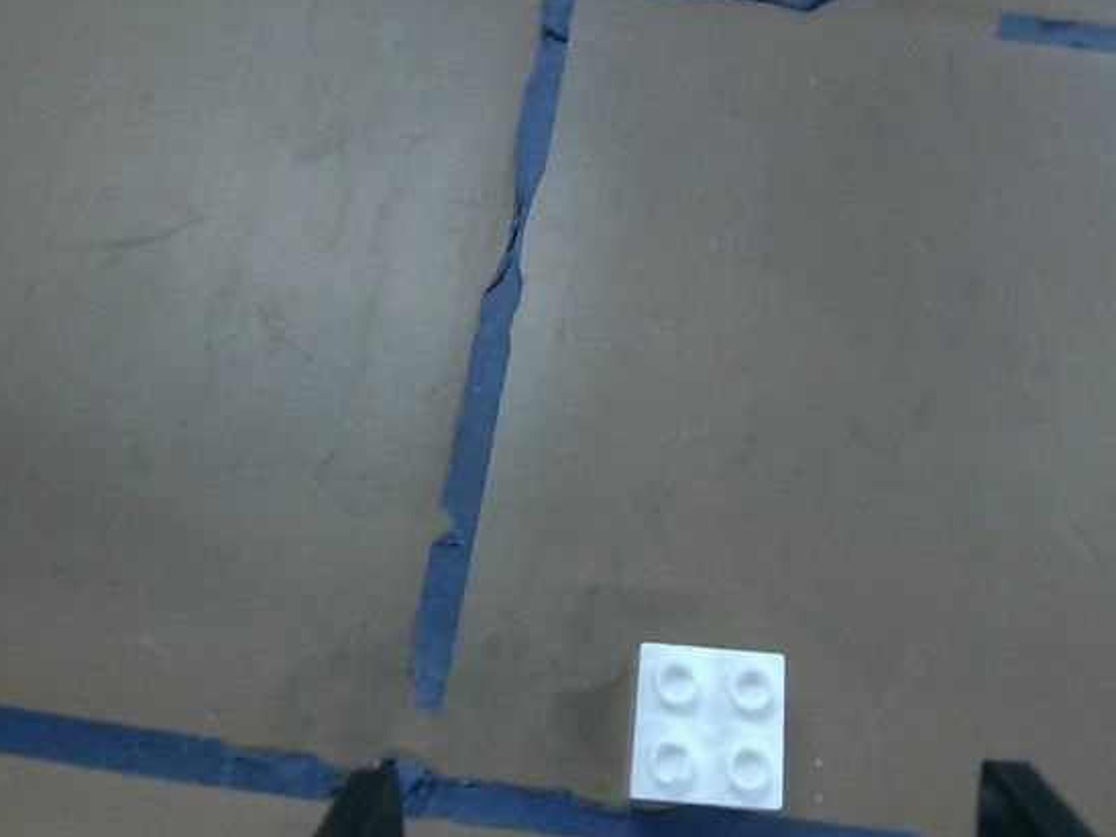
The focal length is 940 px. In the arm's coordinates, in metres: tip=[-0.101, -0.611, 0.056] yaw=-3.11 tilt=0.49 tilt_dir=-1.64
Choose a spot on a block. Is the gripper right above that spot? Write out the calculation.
Block: pixel (707, 711)
Spot straight below the gripper: (668, 802)
Offset right in the image ≈ 0.009 m
Offset up in the image ≈ 0.018 m
Image right, in the arm's axes = (cos(yaw), sin(yaw)) = (cos(-3.11), sin(-3.11)) = (-1.000, -0.032)
Image up, in the arm's axes = (-sin(yaw), cos(yaw)) = (0.032, -1.000)
Move = offset right × image right + offset up × image up = 0.009 × (-1.000, -0.032) + 0.018 × (0.032, -1.000) = (-0.008, -0.018) m
New position = tip + move = (-0.101, -0.611) + (-0.008, -0.018) = (-0.109, -0.629) m
Distance to move = √((-0.008)² + (-0.018)²) = 0.01970 m
Lined up (within 0.02 m)? 0.01970 < 0.02, so yes
